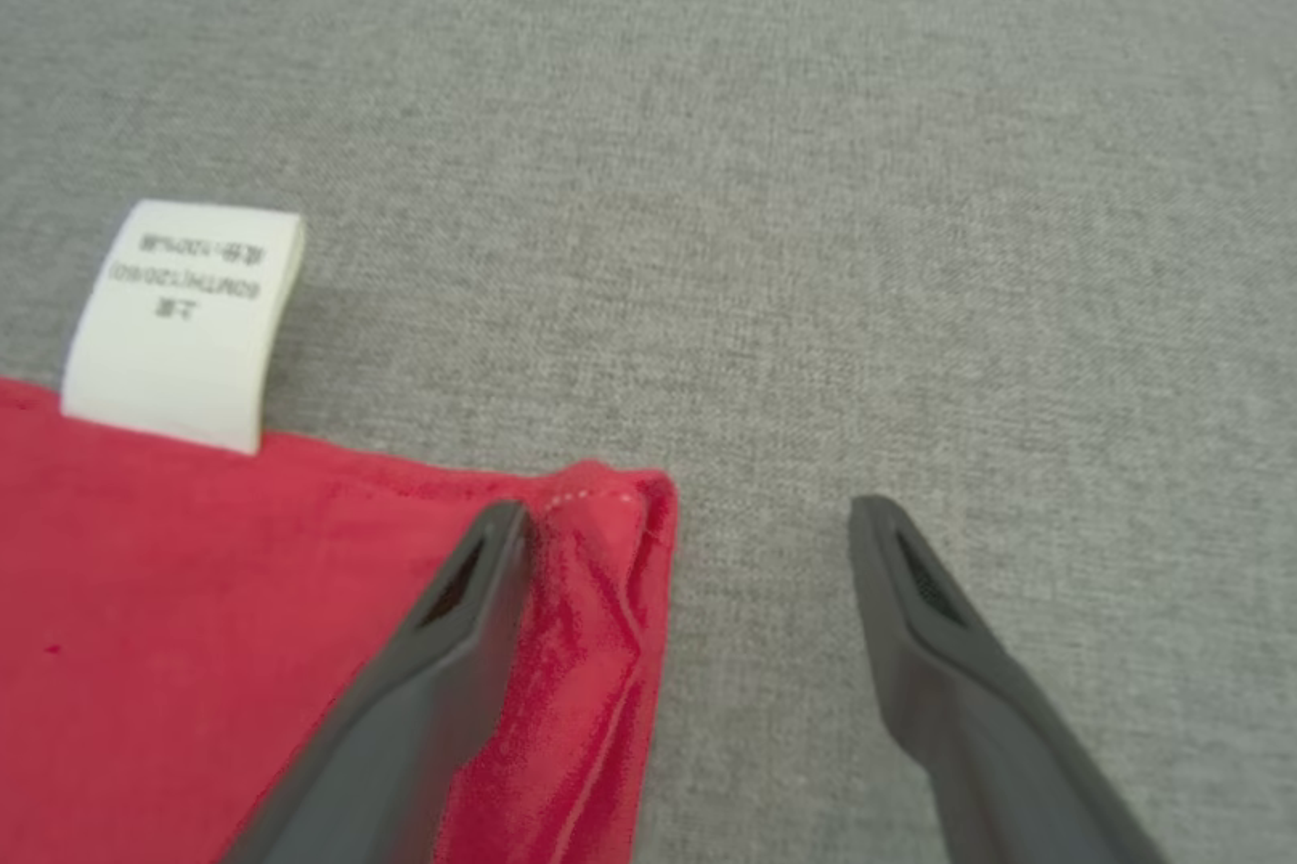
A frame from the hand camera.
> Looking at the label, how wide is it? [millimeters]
25 mm
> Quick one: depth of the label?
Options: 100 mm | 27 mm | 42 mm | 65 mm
100 mm
